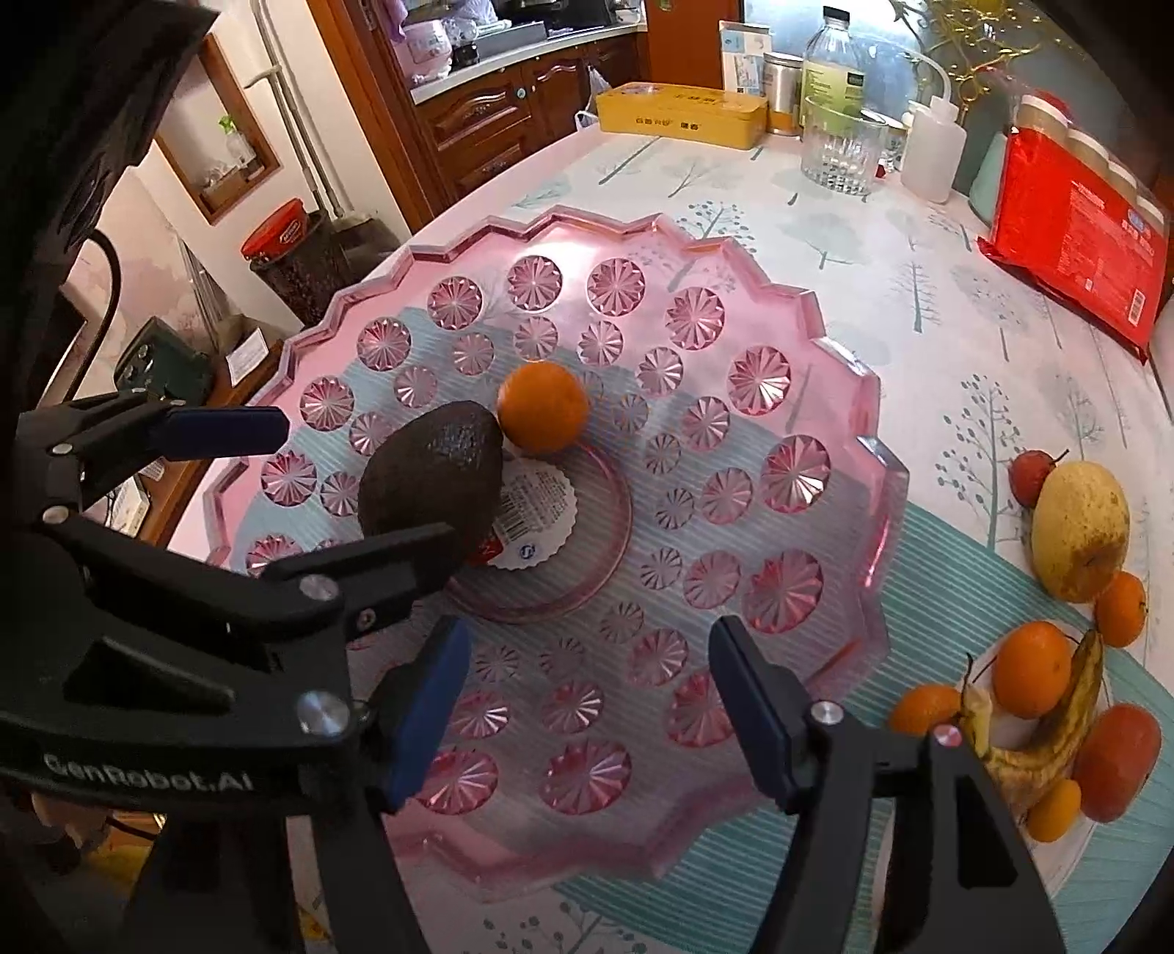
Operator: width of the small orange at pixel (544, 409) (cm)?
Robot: ~4.0 centimeters
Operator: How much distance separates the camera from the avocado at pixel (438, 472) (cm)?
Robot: ~16.2 centimeters
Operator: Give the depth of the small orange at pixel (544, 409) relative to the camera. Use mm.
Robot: ~181 millimeters
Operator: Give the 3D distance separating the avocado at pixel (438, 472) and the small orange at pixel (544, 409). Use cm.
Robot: ~5.0 centimeters
